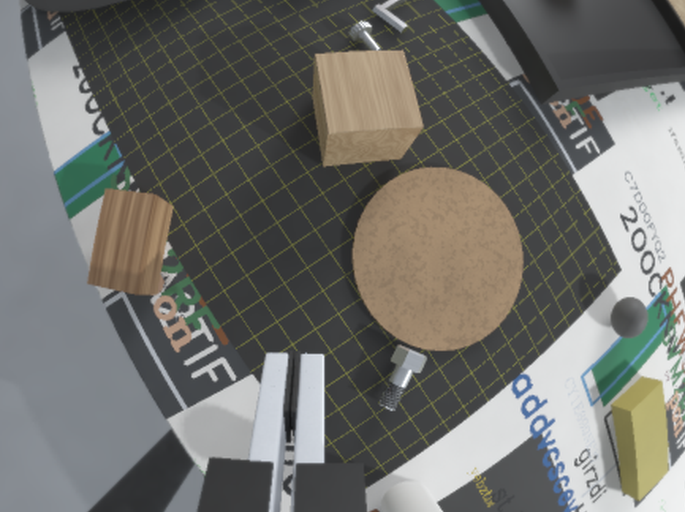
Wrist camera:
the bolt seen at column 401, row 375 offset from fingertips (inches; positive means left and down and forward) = [-2.0, +1.2, +1.0]
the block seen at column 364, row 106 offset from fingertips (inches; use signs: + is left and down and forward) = [-1.2, -3.6, +2.6]
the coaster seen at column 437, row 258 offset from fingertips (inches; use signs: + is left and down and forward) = [-2.8, -0.6, +2.6]
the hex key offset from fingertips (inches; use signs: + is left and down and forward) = [-2.4, -6.4, +6.2]
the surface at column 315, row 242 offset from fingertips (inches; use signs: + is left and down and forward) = [-0.3, -0.8, +2.8]
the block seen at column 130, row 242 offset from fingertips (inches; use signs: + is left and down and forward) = [+3.2, -1.4, +1.7]
